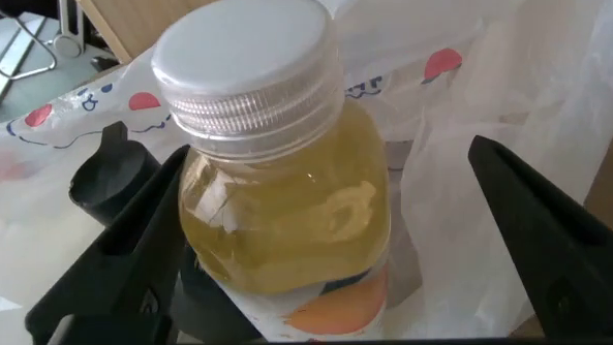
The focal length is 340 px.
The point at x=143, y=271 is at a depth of 7.7cm.
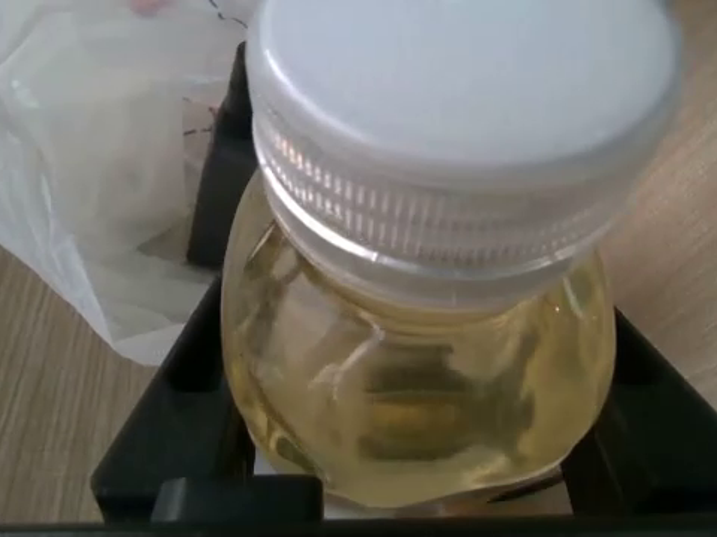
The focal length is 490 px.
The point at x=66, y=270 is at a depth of 20.1cm.
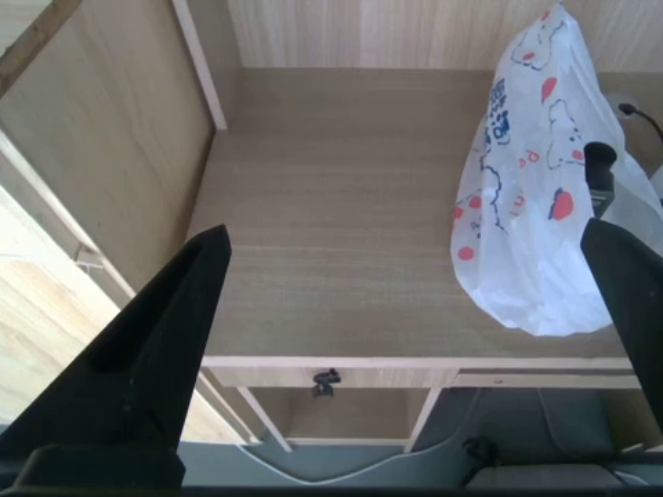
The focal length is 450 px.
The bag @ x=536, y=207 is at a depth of 41.3cm.
